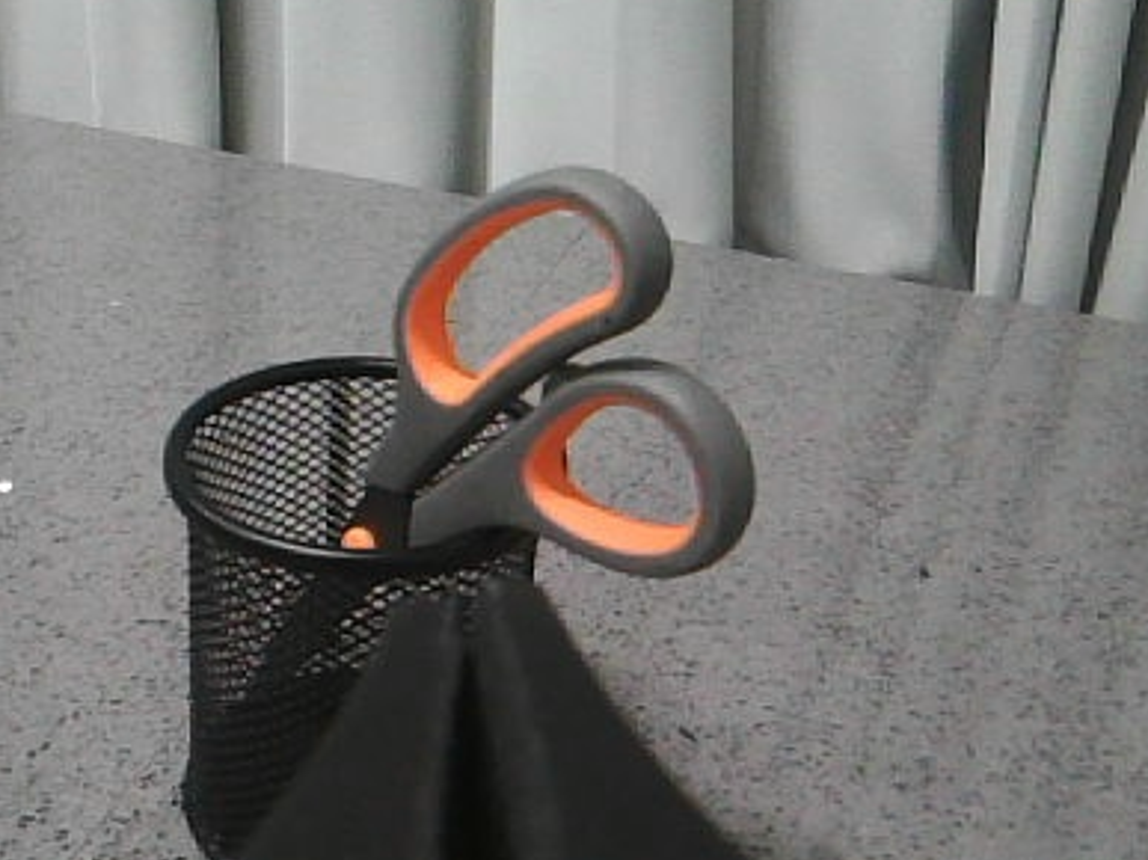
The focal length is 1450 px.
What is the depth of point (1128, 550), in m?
0.483
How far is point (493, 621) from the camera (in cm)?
10.5
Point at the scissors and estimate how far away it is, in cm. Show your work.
Pixel: (511, 484)
Edge pixels: (545, 536), (580, 169)
Apparent span = √((580 − 545)² + (536 − 169)²) = 369 px
True span ≈ 6.6 cm
Distance from the camera = focal length × true span / apparent span = 1450 × 6.6 / 369 = 25.9 cm
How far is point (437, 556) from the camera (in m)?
0.288
